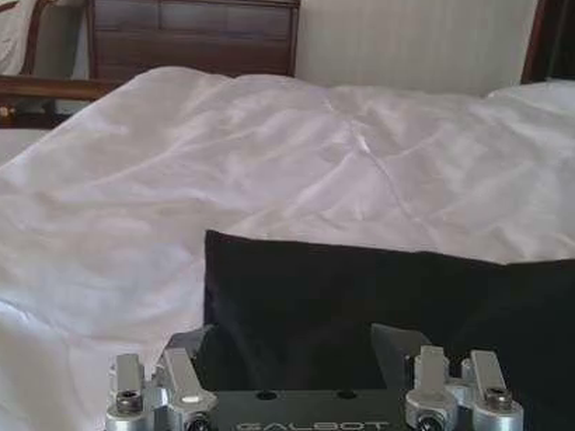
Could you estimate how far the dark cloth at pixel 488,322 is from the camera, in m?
That's 0.365 m.
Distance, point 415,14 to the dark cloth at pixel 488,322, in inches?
approx 139.3 in
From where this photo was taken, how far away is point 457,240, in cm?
Roughly 54.2 cm from the viewpoint.
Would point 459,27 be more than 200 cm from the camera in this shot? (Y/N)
Y
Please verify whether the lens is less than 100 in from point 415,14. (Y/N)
N
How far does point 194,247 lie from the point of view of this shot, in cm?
That's 47.1 cm.
